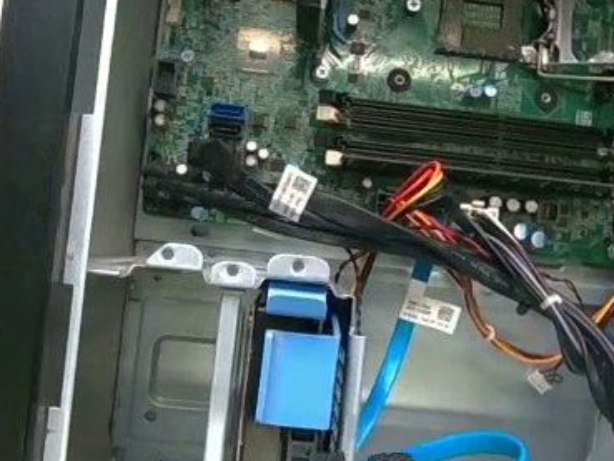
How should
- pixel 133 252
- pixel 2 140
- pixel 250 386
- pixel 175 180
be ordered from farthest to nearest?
1. pixel 133 252
2. pixel 175 180
3. pixel 250 386
4. pixel 2 140

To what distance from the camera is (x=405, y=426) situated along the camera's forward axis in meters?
0.341

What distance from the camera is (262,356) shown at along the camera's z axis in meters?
0.187

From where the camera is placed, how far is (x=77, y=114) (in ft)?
0.563

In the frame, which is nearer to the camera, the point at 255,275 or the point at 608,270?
the point at 255,275

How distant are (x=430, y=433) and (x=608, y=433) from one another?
9.0cm

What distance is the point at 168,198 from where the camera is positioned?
12.48 inches

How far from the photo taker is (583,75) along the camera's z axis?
329 millimetres

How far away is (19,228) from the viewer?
166 millimetres

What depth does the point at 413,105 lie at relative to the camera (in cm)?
32.0

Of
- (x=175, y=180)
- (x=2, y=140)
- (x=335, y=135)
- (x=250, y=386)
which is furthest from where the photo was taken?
(x=335, y=135)

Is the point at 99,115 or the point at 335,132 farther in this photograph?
the point at 335,132

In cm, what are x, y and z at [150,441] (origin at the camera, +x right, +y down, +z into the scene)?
(-7.8, 10.6, 33.2)

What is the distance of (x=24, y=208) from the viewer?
0.166m

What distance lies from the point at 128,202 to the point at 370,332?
0.135 m

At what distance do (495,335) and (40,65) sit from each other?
9.47 inches

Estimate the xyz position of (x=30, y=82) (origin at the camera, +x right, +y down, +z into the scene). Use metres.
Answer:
(-0.069, -0.037, 0.167)

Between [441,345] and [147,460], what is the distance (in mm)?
160

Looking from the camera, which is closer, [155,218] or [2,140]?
[2,140]

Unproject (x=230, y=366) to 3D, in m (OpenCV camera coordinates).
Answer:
(-0.021, 0.038, 0.187)

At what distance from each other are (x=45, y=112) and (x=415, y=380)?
0.238m

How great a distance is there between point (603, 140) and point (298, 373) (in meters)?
0.220

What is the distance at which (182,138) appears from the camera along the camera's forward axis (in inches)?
12.68
